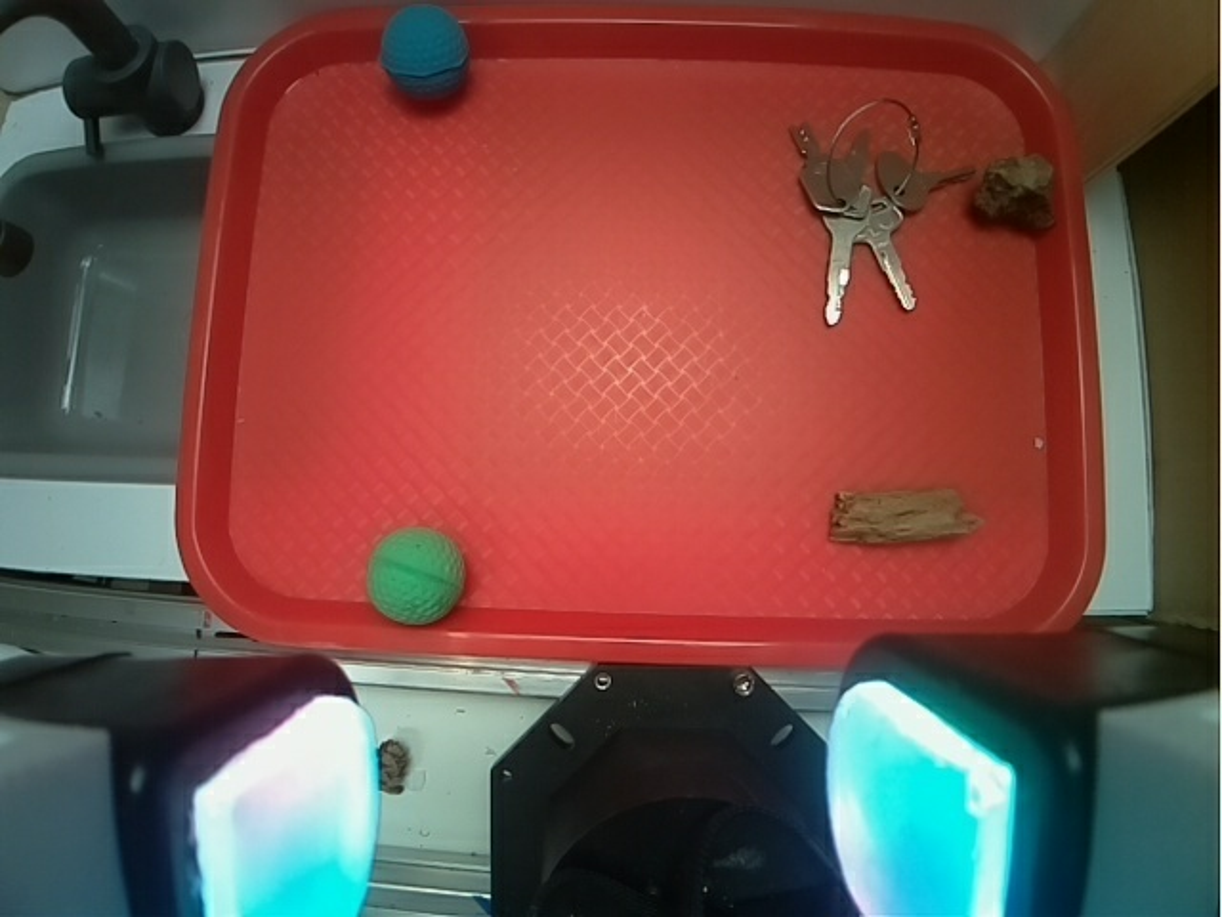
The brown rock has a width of 0.034 m.
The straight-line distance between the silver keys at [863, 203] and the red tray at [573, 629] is 0.240 m.
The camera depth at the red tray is 0.274 m.
